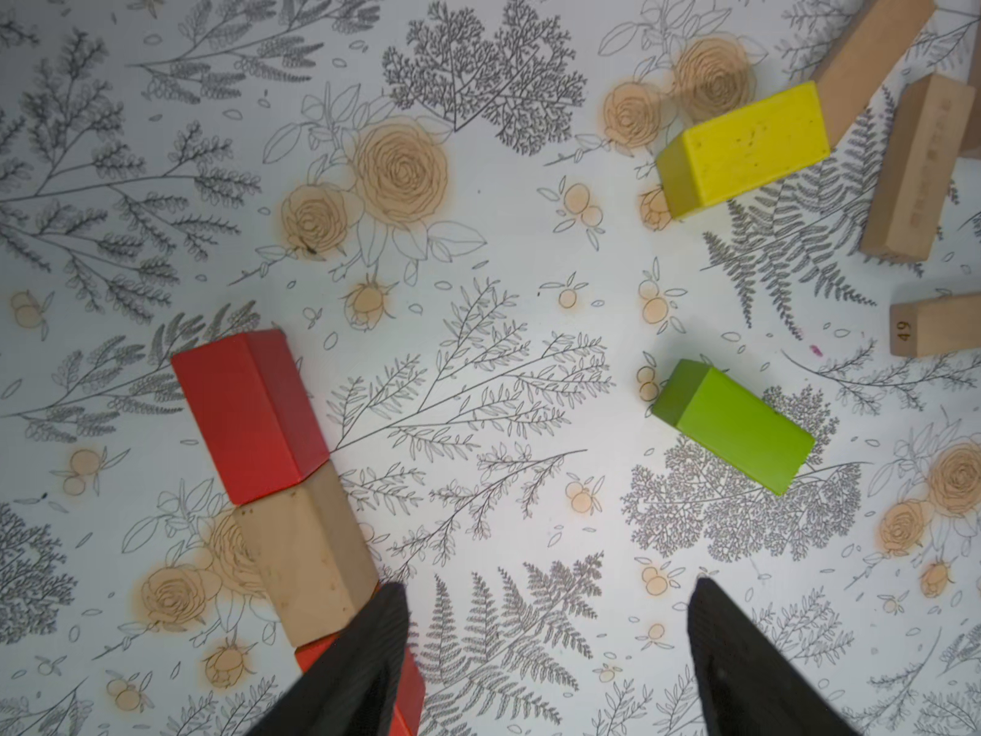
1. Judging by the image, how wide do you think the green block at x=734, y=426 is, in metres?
About 0.029 m.
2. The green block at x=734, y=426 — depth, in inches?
About 7.0 in.
